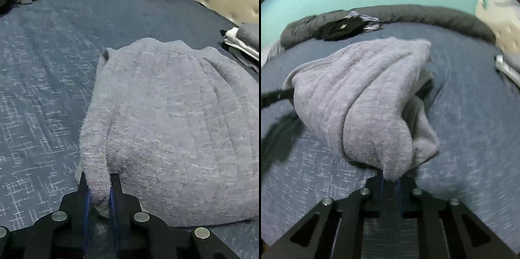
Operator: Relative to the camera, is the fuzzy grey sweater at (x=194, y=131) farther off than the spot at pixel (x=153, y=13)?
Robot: No
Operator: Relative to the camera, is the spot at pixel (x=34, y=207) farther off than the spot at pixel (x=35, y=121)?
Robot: No
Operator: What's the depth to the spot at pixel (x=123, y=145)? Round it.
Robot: 12 cm
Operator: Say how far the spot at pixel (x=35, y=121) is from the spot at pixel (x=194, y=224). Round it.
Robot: 18 cm
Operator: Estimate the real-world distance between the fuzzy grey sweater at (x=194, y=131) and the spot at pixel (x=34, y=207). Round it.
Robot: 14 cm
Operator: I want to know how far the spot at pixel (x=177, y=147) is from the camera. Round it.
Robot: 14 cm
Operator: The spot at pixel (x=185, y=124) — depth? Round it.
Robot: 15 cm
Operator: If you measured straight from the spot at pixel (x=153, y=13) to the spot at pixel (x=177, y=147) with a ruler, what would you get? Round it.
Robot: 61 cm
